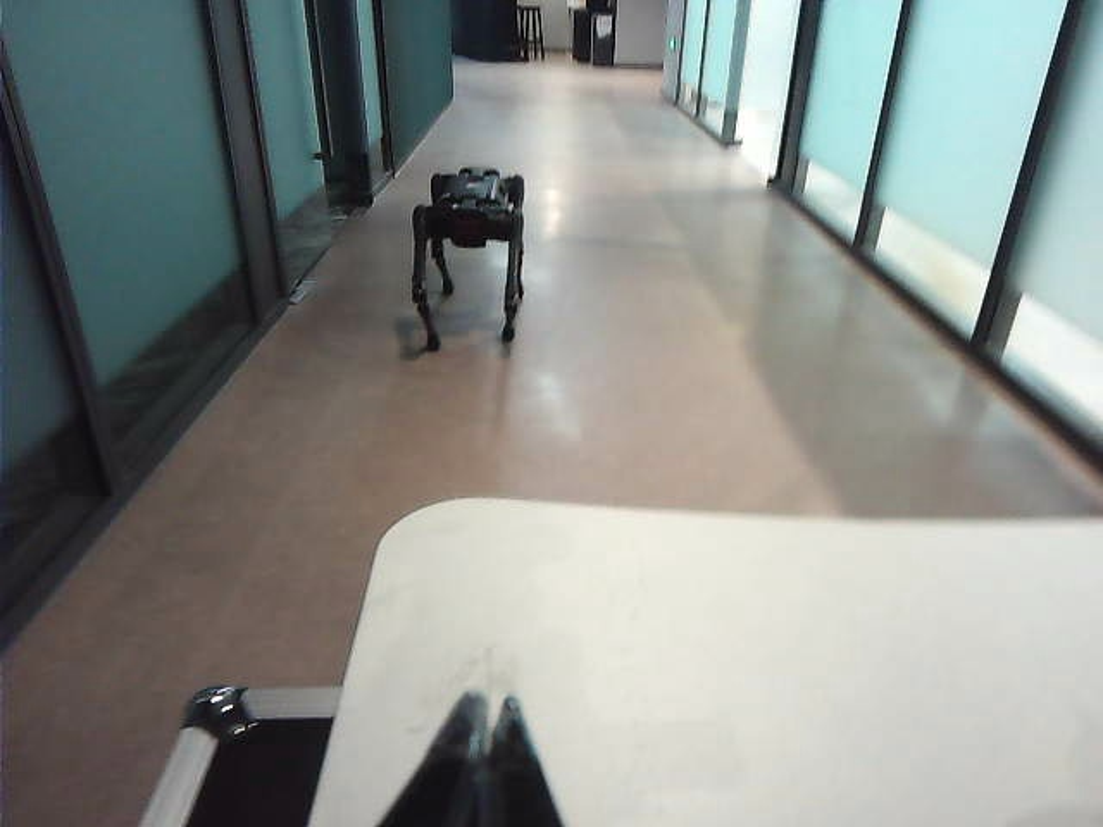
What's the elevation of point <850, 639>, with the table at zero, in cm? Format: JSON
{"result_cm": 0.0}

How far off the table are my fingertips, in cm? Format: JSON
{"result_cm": 16.4}

